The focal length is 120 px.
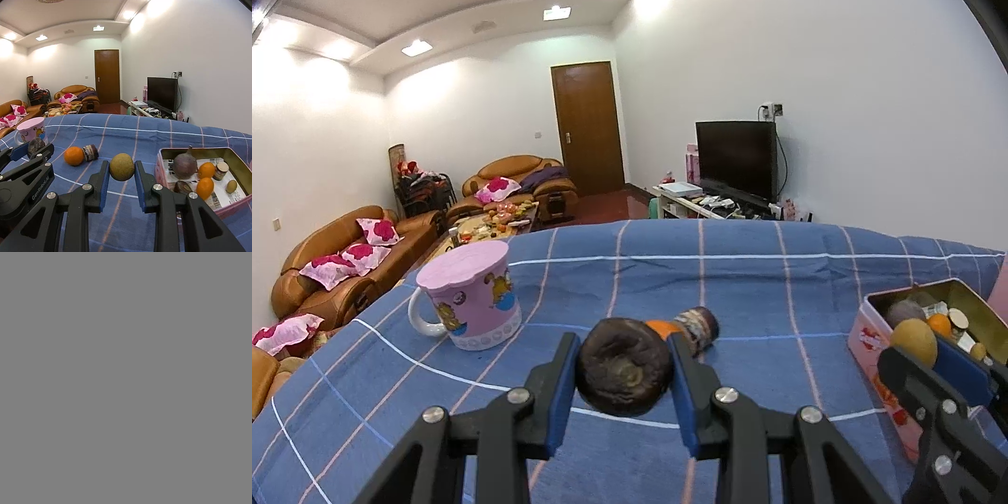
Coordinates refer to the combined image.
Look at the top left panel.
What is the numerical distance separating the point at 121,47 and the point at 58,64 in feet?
7.713

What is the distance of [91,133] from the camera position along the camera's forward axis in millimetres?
331

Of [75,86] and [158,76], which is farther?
[75,86]

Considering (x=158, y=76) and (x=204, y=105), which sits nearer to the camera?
(x=204, y=105)

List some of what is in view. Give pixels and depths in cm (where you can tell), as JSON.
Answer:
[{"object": "tan round fruit", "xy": [122, 169], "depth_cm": 10.5}, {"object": "pink rectangular tin", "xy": [240, 201]}, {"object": "blue checked cloth", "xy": [158, 139], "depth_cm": 28.8}]

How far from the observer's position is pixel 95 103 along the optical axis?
10.478 ft

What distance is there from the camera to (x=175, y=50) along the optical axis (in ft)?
4.481

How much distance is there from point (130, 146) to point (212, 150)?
204 mm

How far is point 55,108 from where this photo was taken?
217.8cm

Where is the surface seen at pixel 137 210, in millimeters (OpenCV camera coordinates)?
(18, 125, 144)

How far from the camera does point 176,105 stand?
145.8 centimetres

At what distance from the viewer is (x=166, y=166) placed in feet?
0.747

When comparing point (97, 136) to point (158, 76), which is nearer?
point (97, 136)

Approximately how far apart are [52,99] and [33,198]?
4525 millimetres

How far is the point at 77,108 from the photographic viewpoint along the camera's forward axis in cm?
215.0

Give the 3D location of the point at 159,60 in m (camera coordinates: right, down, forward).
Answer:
(0.603, -1.153, 1.810)

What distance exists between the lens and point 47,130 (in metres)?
0.382

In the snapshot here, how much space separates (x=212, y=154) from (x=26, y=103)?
13.952 feet
